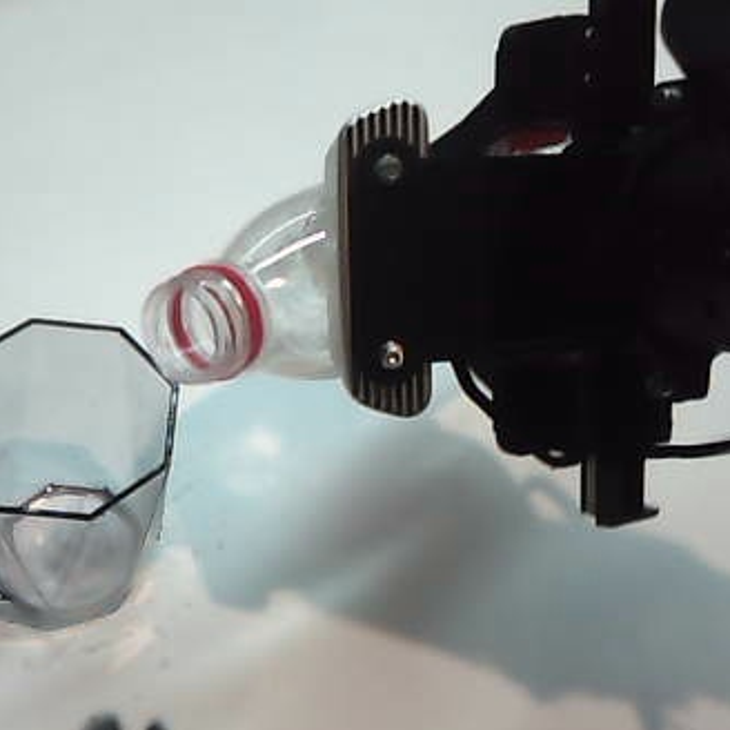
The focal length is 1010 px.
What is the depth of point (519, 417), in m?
0.307
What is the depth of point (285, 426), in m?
0.461
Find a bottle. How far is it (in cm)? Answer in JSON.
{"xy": [257, 308], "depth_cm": 26.9}
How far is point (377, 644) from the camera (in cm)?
40.3
